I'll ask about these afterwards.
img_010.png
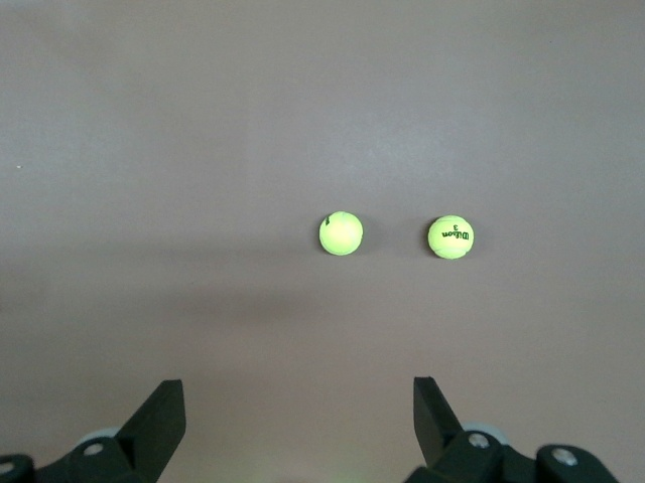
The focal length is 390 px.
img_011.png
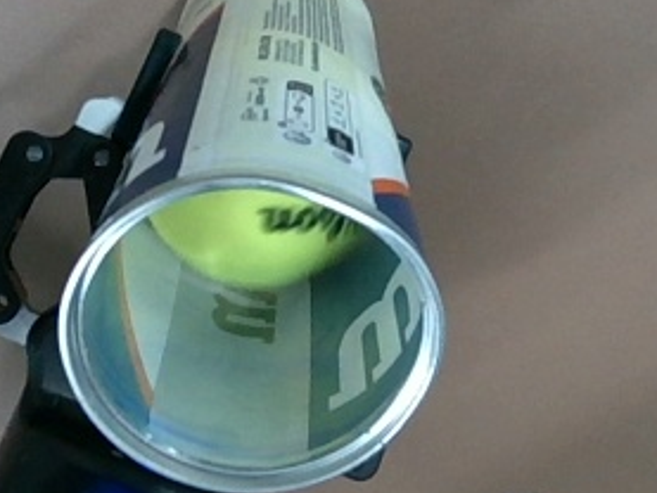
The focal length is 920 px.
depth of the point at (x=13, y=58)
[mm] 360 mm
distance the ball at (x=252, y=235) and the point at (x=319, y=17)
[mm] 73 mm
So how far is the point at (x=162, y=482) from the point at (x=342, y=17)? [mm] 145 mm
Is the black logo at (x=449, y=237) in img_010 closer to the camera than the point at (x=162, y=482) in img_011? No
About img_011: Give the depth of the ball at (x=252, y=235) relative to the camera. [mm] 239 mm
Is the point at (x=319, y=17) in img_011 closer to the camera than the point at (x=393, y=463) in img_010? Yes
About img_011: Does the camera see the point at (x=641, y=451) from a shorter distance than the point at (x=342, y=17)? No
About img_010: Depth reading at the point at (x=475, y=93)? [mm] 611 mm
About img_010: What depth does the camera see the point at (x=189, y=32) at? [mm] 601 mm
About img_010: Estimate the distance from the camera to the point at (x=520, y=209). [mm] 636 mm
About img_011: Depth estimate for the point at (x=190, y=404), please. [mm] 219 mm
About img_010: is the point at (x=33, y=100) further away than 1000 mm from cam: No
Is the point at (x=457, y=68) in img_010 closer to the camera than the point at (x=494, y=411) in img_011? No
